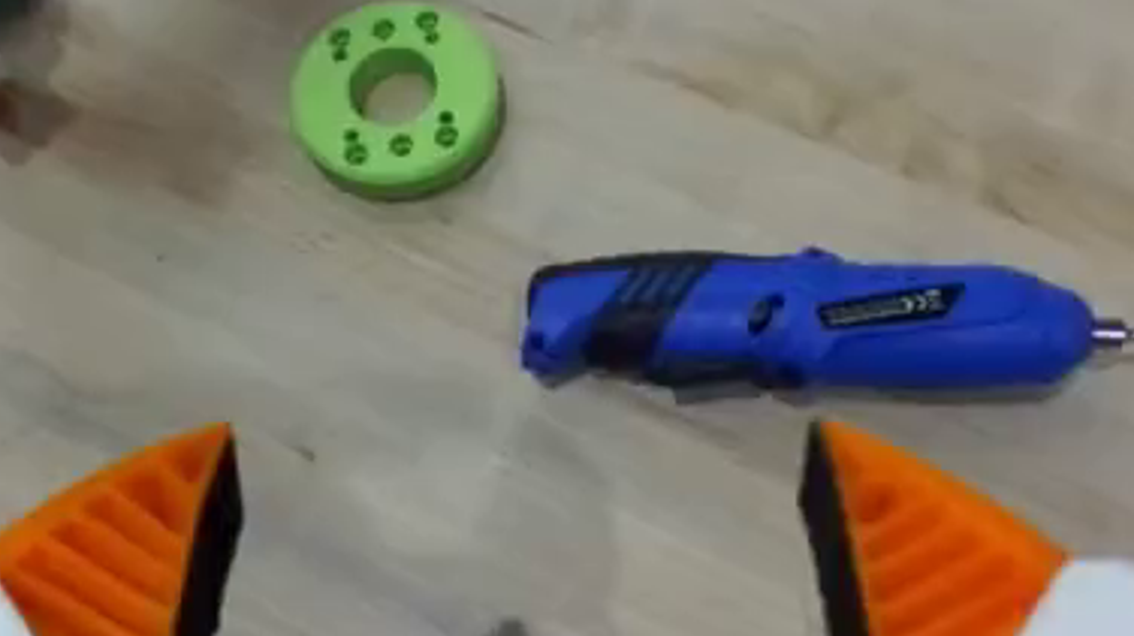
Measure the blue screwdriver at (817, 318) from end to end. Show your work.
True size ≈ 22.3 cm
Endpoints: (529, 315), (1129, 322)
Size in the image = sqrt((1129 - 529)^2 + (322 - 315)^2) = 600 px
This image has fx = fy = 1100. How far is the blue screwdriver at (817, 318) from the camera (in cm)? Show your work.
Depth = focal length * true size / size in the image = 1100 * 22.3 / 600 = 40.9 cm
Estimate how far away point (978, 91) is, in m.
0.457
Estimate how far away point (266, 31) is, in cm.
50.3
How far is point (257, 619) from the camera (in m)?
0.426
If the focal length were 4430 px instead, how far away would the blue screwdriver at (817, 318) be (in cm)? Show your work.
Depth = focal length * true size / size in the image = 4430 * 22.3 / 600 = 164.6 cm
